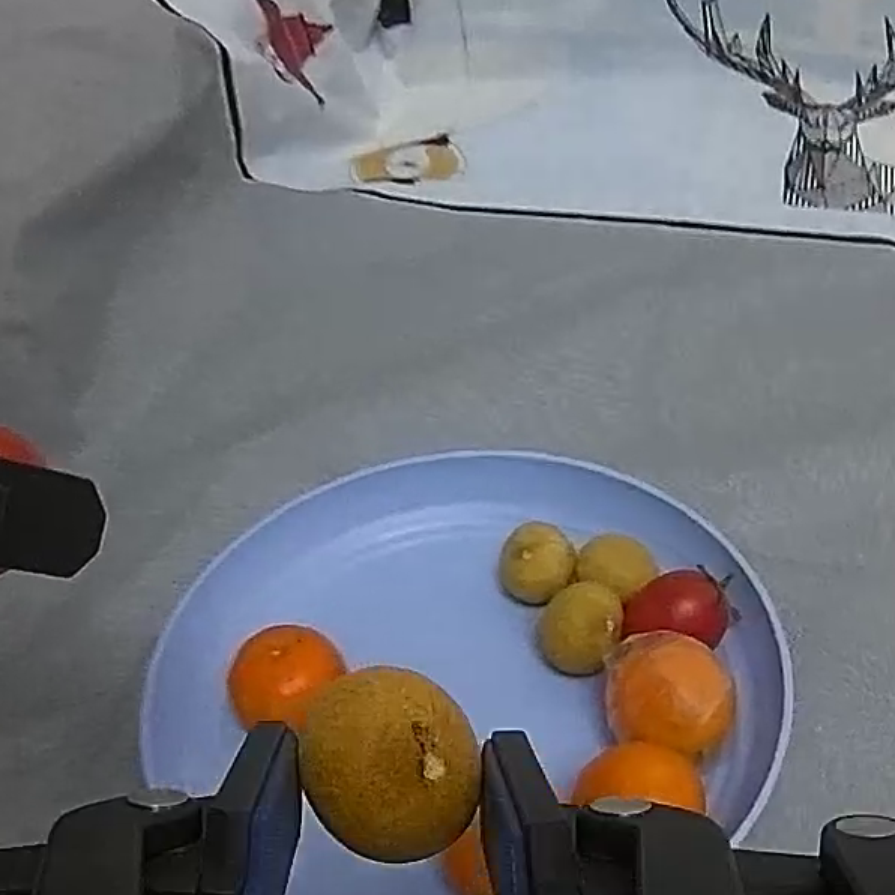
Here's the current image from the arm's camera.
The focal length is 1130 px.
<question>Give me the width of the brown-green fruit @ [389, 747], please. (Unit: centimeters)</question>
<answer>around 2.0 centimeters</answer>
